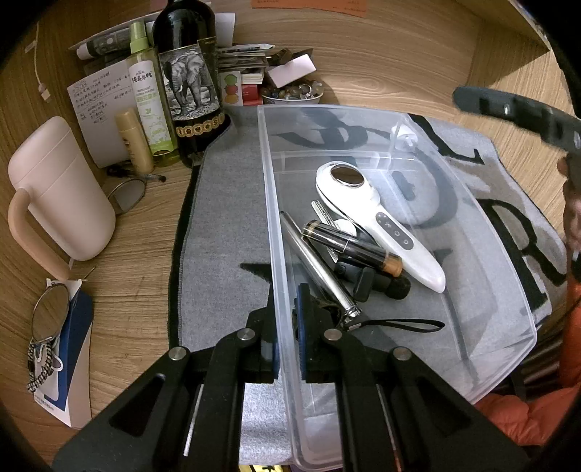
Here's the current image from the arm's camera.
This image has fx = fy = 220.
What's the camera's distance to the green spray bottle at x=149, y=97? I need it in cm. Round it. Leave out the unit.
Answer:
19
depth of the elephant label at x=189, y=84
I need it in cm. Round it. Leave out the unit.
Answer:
17
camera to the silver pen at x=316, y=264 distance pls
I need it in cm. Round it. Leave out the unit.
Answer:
16
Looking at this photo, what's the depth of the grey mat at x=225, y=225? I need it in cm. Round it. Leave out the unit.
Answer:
20
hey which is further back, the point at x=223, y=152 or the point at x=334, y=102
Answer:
point at x=334, y=102
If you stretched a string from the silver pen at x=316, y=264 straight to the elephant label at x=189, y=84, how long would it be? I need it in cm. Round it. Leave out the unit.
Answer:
22
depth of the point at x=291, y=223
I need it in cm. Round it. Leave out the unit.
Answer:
18
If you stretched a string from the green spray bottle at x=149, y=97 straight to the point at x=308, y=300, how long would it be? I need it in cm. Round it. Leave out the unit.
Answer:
28
